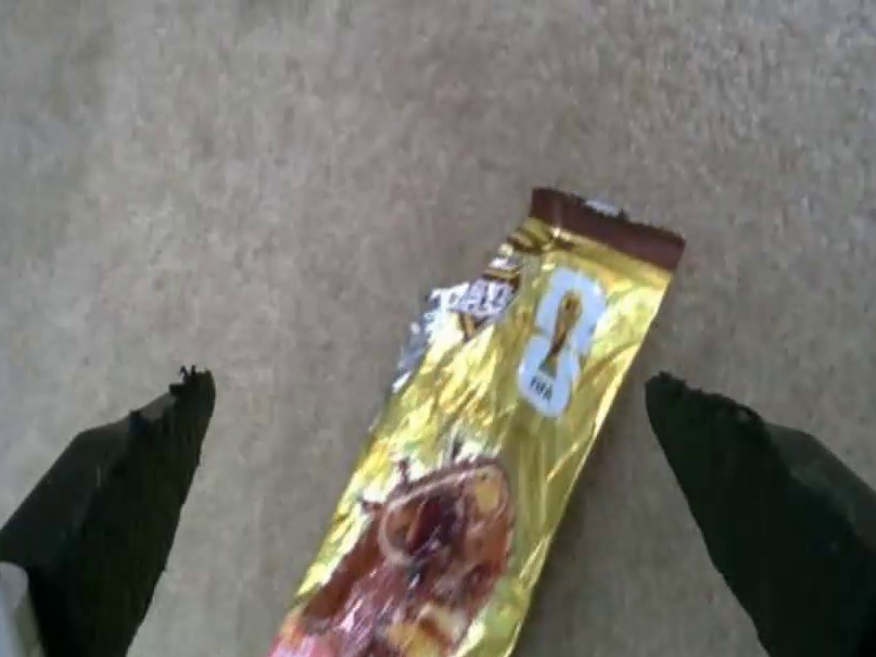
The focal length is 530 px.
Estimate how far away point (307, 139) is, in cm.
22.9
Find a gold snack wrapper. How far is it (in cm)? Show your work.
Position in the image: (401, 628)
Edges: (369, 440), (555, 528)
Size in pixels = sqrt((555 - 369)^2 + (528 - 440)^2) = 206 px
True size ≈ 7.0 cm
Distance from the camera = focal length * true size / size in pixels = 530 * 7.0 / 206 = 18.0 cm
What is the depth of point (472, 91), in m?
0.201
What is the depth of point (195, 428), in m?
0.112
